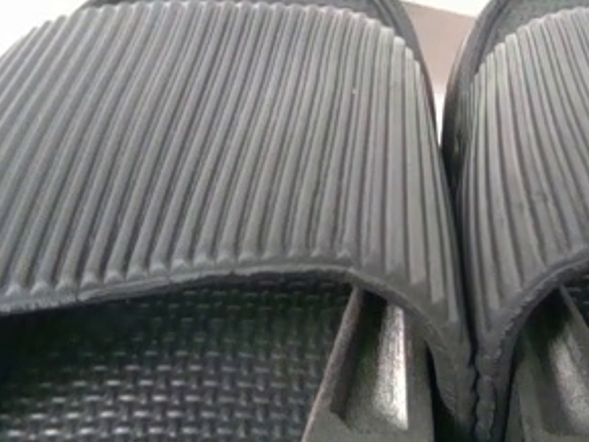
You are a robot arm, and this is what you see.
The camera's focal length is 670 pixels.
Compute the depth of the spot at (x=164, y=341) in camera coordinates. Measure in cm. -> 10.6
Compute the depth of the spot at (x=241, y=339) in camera coordinates. Measure in cm. -> 10.5
Compute the depth of the spot at (x=200, y=322) in camera coordinates. Measure in cm. -> 10.7
Compute the depth of the spot at (x=235, y=373) in camera coordinates. Measure in cm. -> 10.2
